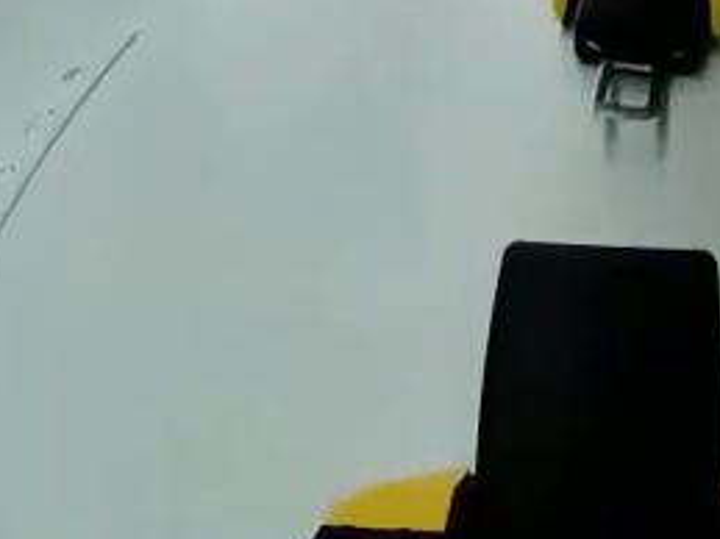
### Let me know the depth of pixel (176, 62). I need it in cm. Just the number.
29.1

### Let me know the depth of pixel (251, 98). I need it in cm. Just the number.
24.8

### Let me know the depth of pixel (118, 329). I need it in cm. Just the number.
19.5

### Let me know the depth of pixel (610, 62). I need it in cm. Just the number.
18.8

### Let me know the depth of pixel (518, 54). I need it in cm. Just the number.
21.4

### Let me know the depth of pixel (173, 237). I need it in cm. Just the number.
21.1

